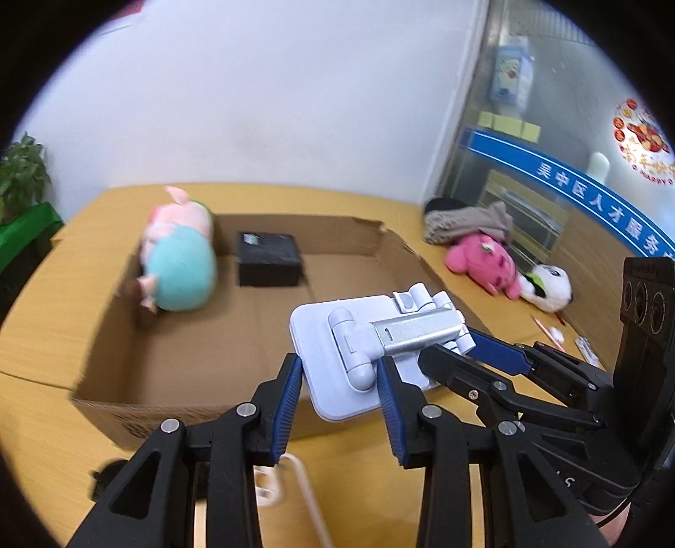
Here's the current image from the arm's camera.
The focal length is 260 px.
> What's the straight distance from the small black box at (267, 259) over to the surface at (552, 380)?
~35.9 centimeters
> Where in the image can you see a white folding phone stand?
(337, 332)
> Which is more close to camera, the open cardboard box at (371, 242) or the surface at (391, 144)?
the open cardboard box at (371, 242)
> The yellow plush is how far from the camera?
I can't see the yellow plush here.
